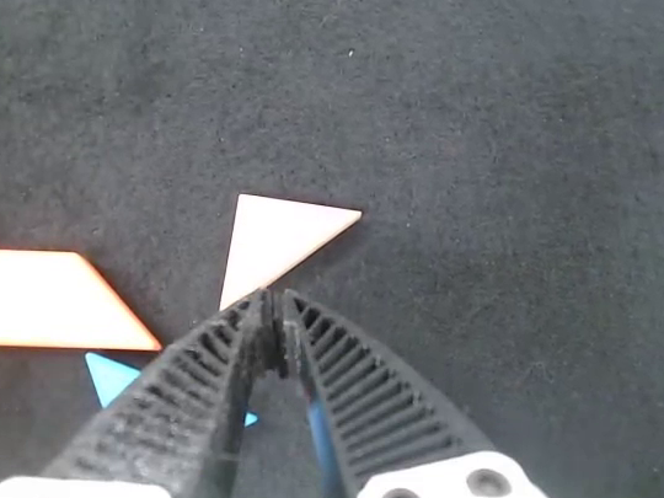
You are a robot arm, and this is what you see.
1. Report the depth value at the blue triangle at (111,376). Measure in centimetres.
About 14.5 centimetres.
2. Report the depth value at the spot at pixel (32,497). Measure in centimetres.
About 7.3 centimetres.
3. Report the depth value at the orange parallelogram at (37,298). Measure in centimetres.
About 14.8 centimetres.
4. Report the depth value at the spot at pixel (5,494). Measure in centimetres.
About 7.4 centimetres.
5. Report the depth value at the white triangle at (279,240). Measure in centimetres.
About 15.6 centimetres.
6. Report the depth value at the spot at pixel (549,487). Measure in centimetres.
About 15.2 centimetres.
